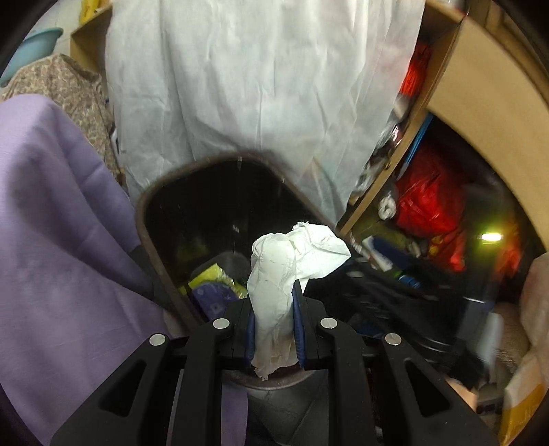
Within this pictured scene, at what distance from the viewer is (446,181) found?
12.06 inches

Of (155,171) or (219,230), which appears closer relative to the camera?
(219,230)

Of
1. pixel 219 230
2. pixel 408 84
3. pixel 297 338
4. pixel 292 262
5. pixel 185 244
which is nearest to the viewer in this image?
pixel 297 338

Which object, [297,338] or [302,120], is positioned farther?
[302,120]

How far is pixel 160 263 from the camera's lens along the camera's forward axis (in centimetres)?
19.4

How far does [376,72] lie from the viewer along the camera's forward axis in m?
0.185

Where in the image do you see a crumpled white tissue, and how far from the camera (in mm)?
(292, 261), 107 mm

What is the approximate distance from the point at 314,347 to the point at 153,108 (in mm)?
542

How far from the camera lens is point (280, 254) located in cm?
10.5

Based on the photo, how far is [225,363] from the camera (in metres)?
0.063

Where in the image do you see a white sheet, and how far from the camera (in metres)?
[257, 86], 0.239 metres

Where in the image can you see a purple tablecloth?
[51,240]

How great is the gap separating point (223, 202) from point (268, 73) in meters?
0.230

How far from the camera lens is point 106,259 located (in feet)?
0.527

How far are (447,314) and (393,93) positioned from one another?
0.259 meters

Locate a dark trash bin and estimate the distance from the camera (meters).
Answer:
[151, 247], 0.201 meters

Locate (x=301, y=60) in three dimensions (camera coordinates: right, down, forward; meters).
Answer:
(0.033, -0.214, 0.201)

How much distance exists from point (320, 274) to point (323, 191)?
21.6cm

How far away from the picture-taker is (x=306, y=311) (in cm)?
8.6

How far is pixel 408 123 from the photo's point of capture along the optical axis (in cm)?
24.7

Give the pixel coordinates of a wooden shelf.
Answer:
(480, 86)

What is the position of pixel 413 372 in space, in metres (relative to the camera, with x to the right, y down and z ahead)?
(0.045, 0.046, 0.046)
